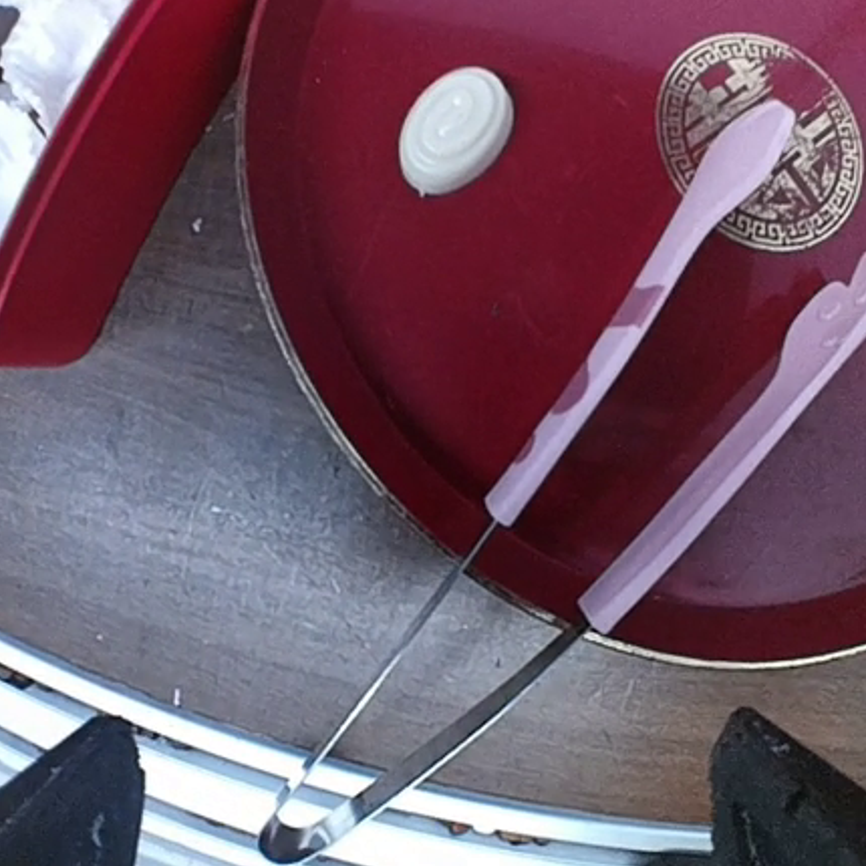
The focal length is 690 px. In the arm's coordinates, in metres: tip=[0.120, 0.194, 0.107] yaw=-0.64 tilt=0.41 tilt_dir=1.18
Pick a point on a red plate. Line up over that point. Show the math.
Red plate: at (436, 317)
Going straight down, the gripper lands at: (461, 581)
Gap right in the picture ≈ -0.006 m
Gap up in the picture ≈ 0.075 m
Picture right, in the arm's axes = (cos(yaw), sin(yaw)) = (cos(-0.64), sin(-0.64)) = (0.802, -0.597)
Picture up, in the arm's axes = (-sin(yaw), cos(yaw)) = (0.597, 0.802)
Move = gap right × picture right + gap up × picture up = -0.006 × (0.802, -0.597) + 0.075 × (0.597, 0.802) = (0.040, 0.064) m
New position = tip + move = (0.120, 0.194) + (0.040, 0.064) = (0.160, 0.258) m
Distance to move = √(0.040² + 0.064²) = 0.075 m
Lined up before the move (within 0.02 m)? 0.075 ≥ 0.02, so no
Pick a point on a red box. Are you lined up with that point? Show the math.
Red box: at (154, 89)
Going straight down, the gripper lands at: (461, 581)
Gap right in the picture ≈ -0.077 m
Gap up in the picture ≈ 0.137 m
Picture right, in the arm's axes = (cos(yaw), sin(yaw)) = (cos(-0.64), sin(-0.64)) = (0.802, -0.597)
Picture up, in the arm's axes = (-sin(yaw), cos(yaw)) = (0.597, 0.802)
Move = gap right × picture right + gap up × picture up = -0.077 × (0.802, -0.597) + 0.137 × (0.597, 0.802) = (0.020, 0.156) m
New position = tip + move = (0.120, 0.194) + (0.020, 0.156) = (0.140, 0.350) m
Distance to move = √(0.020² + 0.156²) = 0.157 m
Lined up (within 0.02 m)? 0.157 ≥ 0.02, so no
